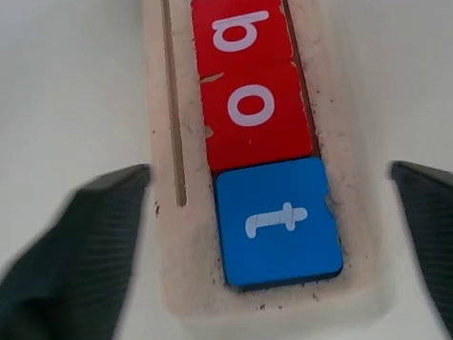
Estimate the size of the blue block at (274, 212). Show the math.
Actual size ~ 3.0 cm
Edges: (267, 166), (286, 282)
Size in pixels = sqrt((286 - 267)**2 + (282 - 166)**2) = 118 px
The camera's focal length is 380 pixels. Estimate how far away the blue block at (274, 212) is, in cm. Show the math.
Depth = focal length * actual size / size in pixels = 380 * 3.0 / 118 = 9.7 cm
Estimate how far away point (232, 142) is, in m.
0.11
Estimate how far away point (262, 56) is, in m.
0.11
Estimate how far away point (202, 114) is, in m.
0.11
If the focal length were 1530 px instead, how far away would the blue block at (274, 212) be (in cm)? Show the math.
Depth = focal length * actual size / size in pixels = 1530 * 3.0 / 118 = 38.9 cm
